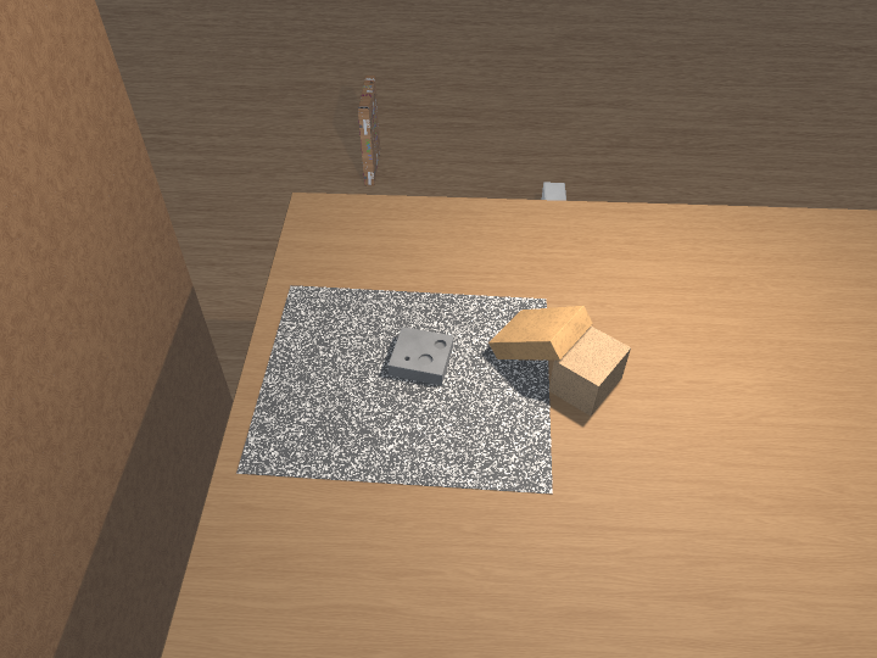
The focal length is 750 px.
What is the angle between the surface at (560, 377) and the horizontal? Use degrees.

90

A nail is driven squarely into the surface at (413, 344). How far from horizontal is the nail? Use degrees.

90

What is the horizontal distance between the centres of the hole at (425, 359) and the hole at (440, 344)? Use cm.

4

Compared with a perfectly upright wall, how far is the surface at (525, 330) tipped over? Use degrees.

53

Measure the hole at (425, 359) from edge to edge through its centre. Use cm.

2

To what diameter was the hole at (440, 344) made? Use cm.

2

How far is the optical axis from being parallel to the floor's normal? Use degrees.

42

